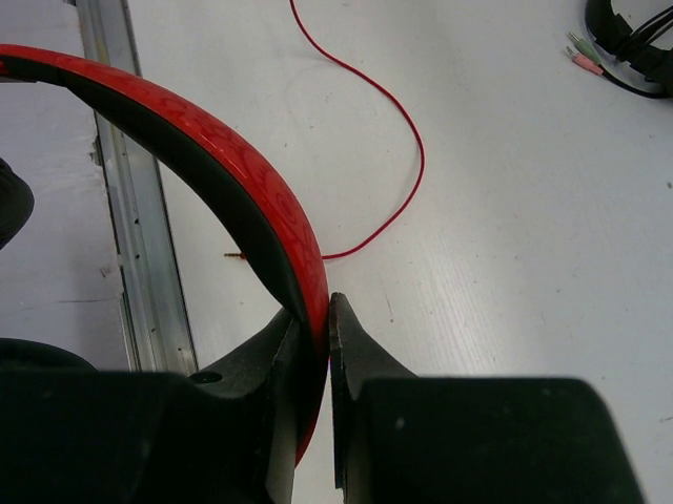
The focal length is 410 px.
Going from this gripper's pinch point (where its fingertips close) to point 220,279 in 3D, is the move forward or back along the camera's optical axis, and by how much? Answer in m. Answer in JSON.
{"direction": "forward", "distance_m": 0.176}

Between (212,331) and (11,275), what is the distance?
153 millimetres

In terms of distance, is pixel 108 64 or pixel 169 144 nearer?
pixel 169 144

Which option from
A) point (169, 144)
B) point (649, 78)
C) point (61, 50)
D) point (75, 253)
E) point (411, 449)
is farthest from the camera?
point (649, 78)

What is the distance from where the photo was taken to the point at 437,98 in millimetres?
399

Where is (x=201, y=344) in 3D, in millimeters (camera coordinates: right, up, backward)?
(-103, -66, -311)

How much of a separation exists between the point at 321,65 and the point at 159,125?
323 millimetres

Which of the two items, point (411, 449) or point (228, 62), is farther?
point (228, 62)

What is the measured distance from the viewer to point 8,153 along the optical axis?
0.323 metres

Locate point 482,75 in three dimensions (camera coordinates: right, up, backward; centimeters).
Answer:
(14.7, 18.6, -41.4)

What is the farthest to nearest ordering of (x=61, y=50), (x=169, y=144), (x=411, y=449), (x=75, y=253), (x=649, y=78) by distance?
(x=649, y=78) > (x=61, y=50) > (x=75, y=253) > (x=169, y=144) > (x=411, y=449)

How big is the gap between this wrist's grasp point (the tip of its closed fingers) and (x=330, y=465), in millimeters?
207

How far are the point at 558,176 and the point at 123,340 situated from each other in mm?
411

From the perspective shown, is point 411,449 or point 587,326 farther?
point 587,326

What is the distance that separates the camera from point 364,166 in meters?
0.368

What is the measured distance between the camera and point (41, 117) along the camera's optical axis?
1.096 ft

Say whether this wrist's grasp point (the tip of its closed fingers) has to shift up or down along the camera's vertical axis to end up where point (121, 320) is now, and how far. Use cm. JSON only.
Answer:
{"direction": "down", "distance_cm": 3.0}

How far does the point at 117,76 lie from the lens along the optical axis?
105mm

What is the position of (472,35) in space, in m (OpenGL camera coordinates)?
(0.141, 0.232, -0.424)

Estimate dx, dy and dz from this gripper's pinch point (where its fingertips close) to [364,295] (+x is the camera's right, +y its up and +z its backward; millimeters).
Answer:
(29, -14, -190)

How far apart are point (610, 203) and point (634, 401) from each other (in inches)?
7.28

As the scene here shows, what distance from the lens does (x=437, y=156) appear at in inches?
15.06

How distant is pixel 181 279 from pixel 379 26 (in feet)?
1.019

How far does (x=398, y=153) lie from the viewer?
37.7 cm

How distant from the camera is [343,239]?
1.143 feet

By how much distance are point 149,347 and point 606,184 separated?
44.2 cm

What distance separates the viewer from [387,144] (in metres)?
0.377
